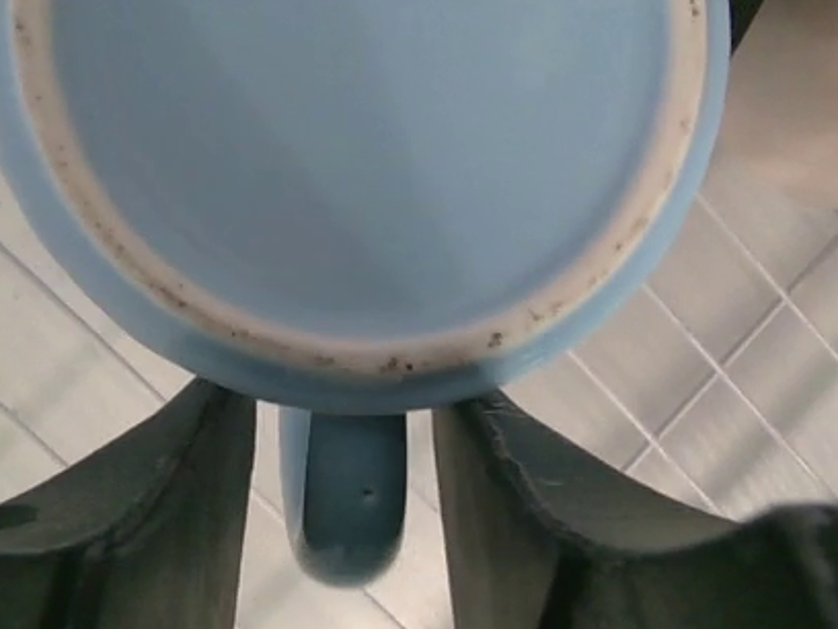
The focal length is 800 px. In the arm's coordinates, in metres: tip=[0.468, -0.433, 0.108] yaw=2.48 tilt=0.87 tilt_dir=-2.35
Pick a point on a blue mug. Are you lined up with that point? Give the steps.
Blue mug: at (354, 56)
Where the gripper would land, going straight down: (341, 368)
Gap right in the image ≈ -0.004 m
Gap up in the image ≈ 0.045 m
Image right, in the arm's axes = (cos(yaw), sin(yaw)) = (cos(2.48), sin(2.48)) = (-0.789, 0.614)
Image up, in the arm's axes = (-sin(yaw), cos(yaw)) = (-0.614, -0.789)
Move = gap right · image right + gap up · image up = -0.004 · (-0.789, 0.614) + 0.045 · (-0.614, -0.789) = (-0.024, -0.038) m
Goal = tip + move = (0.468, -0.433) + (-0.024, -0.038) = (0.444, -0.471) m
Distance to move = √((-0.024)² + (-0.038)²) = 0.045 m
Lined up (within 0.02 m)? 0.045 ≥ 0.02, so no
